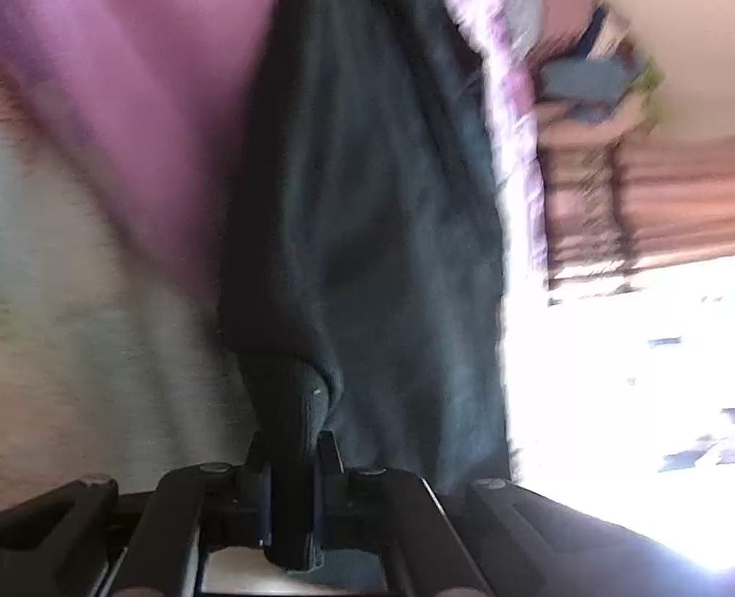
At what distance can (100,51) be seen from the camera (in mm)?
121

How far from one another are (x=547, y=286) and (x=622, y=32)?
1.34 meters

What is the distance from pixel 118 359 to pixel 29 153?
6.3 centimetres

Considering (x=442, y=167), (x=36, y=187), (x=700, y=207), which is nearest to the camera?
(x=36, y=187)

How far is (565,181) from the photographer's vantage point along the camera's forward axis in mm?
2306

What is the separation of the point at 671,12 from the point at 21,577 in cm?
299.2

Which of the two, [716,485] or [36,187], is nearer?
[36,187]

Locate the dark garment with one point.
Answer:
[362, 199]

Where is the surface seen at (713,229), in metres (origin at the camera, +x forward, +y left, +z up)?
(2.062, -1.531, 0.309)

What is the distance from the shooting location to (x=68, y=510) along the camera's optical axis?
78 millimetres

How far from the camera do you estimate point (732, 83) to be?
233.0cm

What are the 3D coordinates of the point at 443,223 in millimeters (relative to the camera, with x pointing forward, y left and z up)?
(465, -65, 64)

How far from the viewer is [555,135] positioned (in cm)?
234.6

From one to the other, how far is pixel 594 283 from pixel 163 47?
225.6 centimetres

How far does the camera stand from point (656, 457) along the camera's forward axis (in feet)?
8.74

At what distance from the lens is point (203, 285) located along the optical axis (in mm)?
166

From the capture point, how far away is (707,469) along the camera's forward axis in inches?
96.03

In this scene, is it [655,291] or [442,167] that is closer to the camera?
[442,167]
